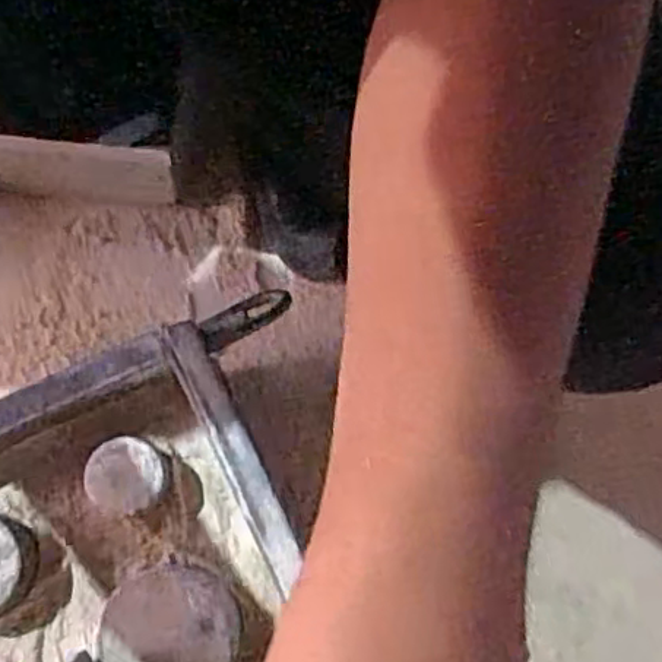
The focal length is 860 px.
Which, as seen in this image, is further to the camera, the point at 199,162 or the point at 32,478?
the point at 199,162

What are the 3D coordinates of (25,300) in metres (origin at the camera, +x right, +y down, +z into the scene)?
(-0.221, -0.022, 0.617)

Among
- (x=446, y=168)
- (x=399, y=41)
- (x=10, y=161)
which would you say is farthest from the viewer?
(x=10, y=161)

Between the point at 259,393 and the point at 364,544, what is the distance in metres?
0.455

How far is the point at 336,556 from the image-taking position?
164 millimetres

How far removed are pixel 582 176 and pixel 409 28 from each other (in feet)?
0.206

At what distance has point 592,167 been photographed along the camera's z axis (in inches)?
8.77

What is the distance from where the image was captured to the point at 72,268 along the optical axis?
2.052ft

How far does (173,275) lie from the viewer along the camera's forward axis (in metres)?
0.628

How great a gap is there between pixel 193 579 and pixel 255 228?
26.7 cm

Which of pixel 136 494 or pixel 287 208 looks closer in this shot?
pixel 136 494

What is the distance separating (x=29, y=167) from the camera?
0.600 metres

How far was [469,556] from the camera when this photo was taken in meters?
0.165

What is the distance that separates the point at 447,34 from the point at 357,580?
143 mm

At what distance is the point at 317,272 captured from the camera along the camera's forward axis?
0.622 metres

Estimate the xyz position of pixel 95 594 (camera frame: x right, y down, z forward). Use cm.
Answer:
(-13.4, 15.0, 49.0)

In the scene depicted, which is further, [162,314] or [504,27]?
[162,314]

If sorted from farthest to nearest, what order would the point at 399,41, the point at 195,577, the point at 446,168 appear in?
1. the point at 195,577
2. the point at 399,41
3. the point at 446,168

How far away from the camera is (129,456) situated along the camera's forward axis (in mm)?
476

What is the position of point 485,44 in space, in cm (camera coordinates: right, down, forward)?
(4.1, -7.6, 22.6)

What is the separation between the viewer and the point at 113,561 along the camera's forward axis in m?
0.494

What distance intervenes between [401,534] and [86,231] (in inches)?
20.45

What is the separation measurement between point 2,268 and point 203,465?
0.769ft
